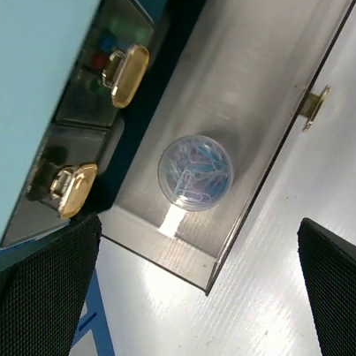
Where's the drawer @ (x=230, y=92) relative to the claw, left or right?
right
